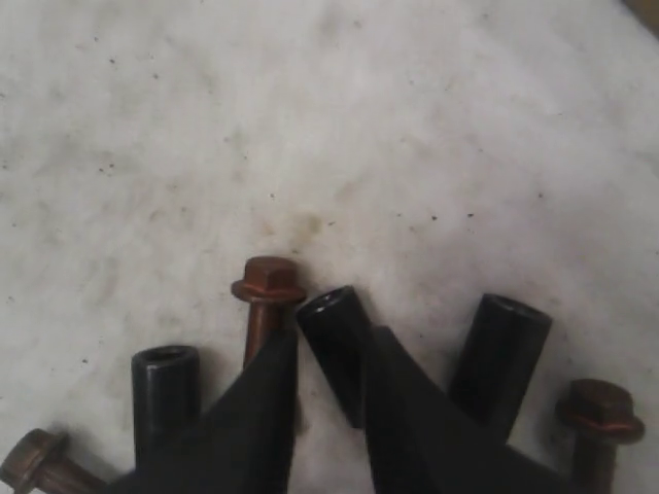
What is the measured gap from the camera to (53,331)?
15.0 cm

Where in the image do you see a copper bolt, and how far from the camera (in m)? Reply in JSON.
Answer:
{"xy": [267, 292], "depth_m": 0.130}

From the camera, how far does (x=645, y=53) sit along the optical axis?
0.438 ft

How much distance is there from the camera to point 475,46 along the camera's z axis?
0.14 m

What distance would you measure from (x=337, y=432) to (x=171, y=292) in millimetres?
62

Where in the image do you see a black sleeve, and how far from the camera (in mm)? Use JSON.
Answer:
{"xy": [325, 312], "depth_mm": 128}

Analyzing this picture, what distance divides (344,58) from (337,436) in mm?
107

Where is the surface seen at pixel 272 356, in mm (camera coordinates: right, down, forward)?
(-11, 26, 98)

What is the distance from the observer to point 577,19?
0.441 ft

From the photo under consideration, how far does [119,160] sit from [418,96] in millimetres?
86

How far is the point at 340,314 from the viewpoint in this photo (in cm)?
12.8

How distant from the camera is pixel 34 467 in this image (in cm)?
13.7

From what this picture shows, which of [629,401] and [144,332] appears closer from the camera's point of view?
[629,401]

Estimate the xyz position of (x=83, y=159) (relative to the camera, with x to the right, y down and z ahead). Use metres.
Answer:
(-0.071, -0.019, 0.146)

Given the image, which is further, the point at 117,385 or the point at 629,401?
the point at 117,385

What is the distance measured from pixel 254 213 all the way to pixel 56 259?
0.06 m

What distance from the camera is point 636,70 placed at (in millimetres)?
134

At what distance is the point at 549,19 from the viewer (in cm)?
13.5
